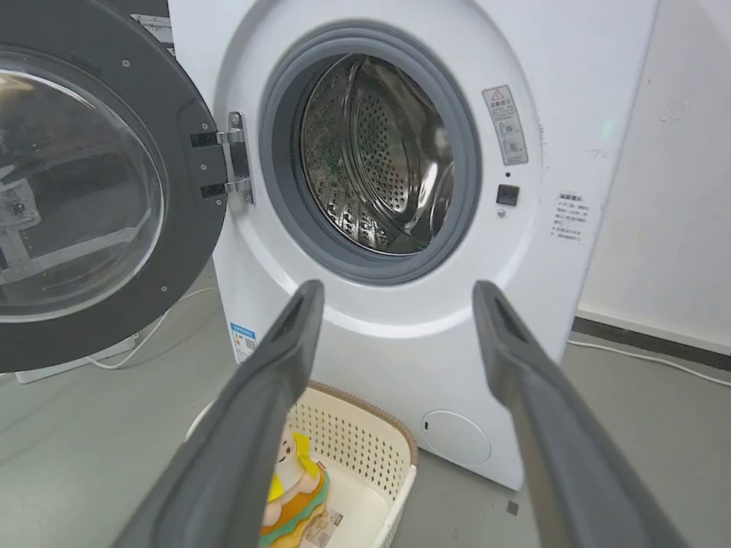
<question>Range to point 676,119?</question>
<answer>67.1 cm</answer>
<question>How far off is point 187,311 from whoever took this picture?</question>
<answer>109.7 cm</answer>
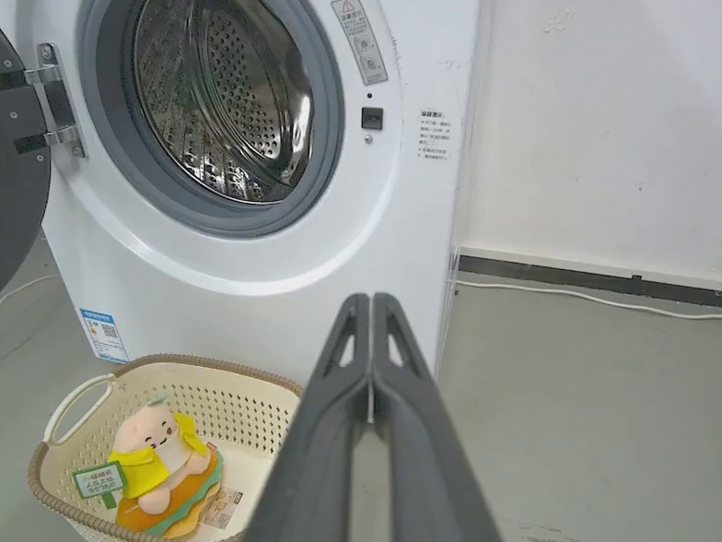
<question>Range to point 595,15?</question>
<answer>79.2 cm</answer>
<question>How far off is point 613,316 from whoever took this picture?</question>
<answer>97.6 cm</answer>
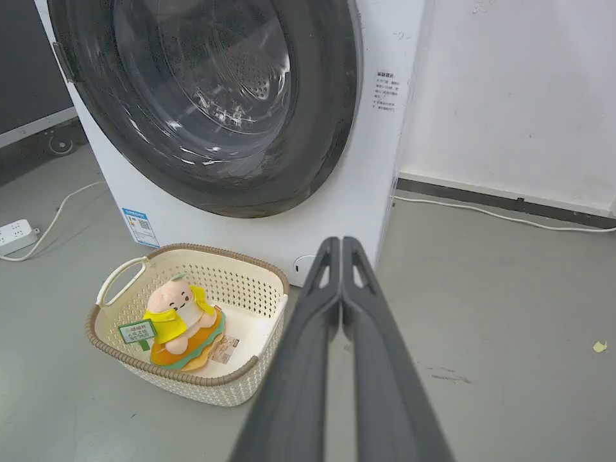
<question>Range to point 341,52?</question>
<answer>34.8 cm</answer>
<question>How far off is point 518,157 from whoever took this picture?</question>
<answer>87.2 cm</answer>
